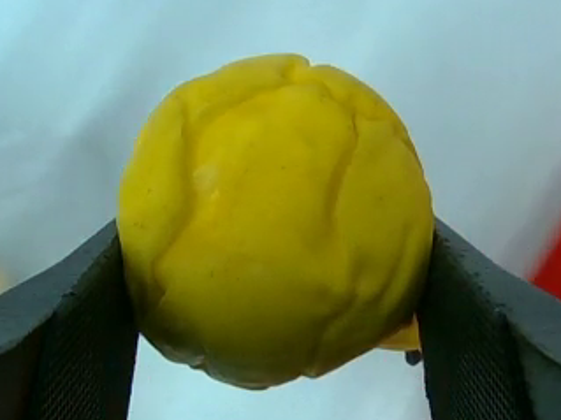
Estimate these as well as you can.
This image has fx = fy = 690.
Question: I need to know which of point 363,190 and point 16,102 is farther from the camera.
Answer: Point 16,102 is farther.

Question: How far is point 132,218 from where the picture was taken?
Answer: The depth is 4.9 inches.

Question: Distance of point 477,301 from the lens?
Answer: Maybe 4.4 inches.

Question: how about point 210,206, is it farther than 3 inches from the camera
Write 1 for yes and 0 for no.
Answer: 1

